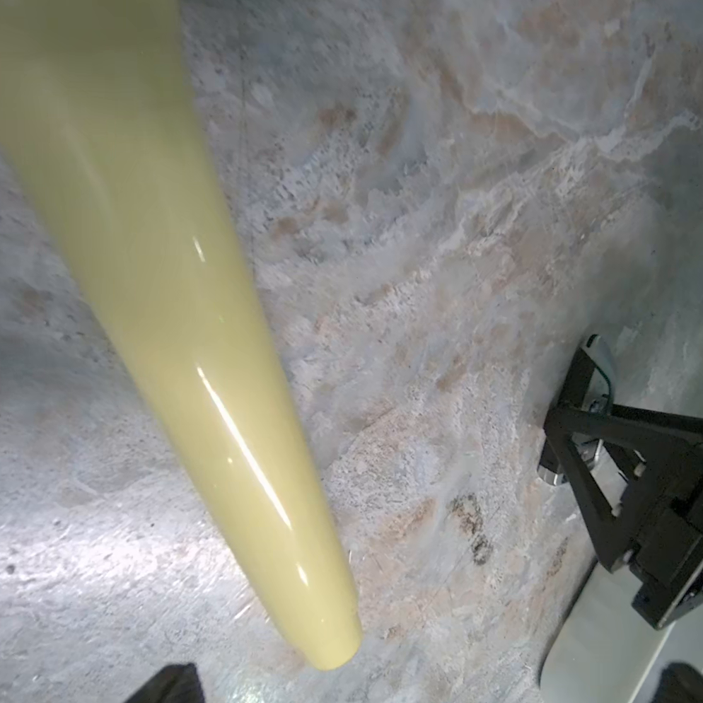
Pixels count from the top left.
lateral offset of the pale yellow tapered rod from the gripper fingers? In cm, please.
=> left by 5.9 cm
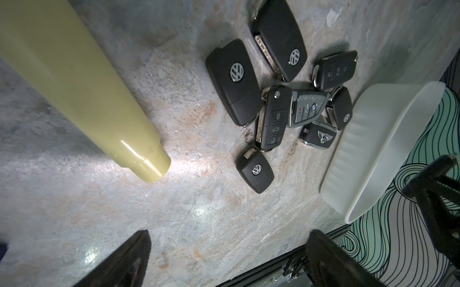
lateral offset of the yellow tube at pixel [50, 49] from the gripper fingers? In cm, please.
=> left by 7.0 cm
